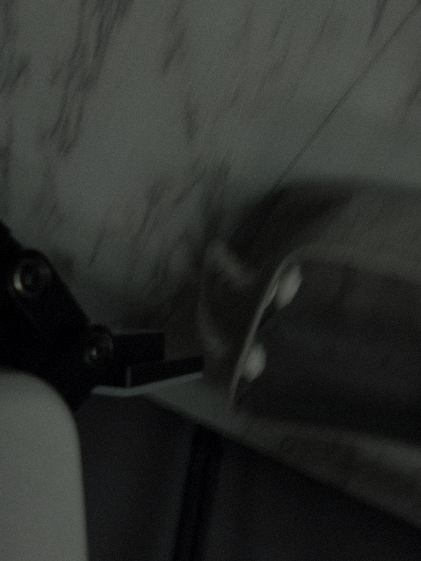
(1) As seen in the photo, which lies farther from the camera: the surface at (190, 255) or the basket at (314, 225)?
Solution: the surface at (190, 255)
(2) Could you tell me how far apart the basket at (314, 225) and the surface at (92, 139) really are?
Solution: roughly 0.211 m
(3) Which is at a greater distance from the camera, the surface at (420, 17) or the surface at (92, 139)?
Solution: the surface at (92, 139)
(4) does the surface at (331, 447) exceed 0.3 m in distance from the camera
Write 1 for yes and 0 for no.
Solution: 1
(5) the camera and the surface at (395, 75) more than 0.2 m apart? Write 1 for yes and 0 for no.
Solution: 1
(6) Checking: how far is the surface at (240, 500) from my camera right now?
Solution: roughly 0.645 m
